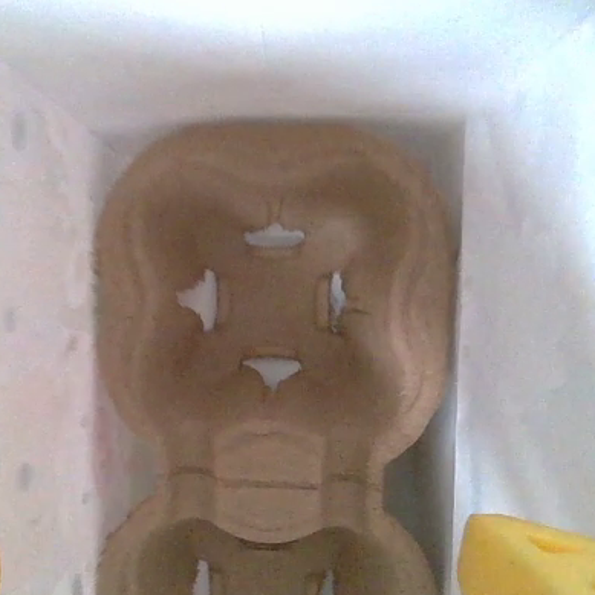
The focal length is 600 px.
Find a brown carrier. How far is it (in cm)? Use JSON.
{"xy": [273, 329], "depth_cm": 22.2}
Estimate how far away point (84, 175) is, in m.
0.18
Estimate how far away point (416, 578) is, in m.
0.18
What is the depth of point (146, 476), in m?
0.20
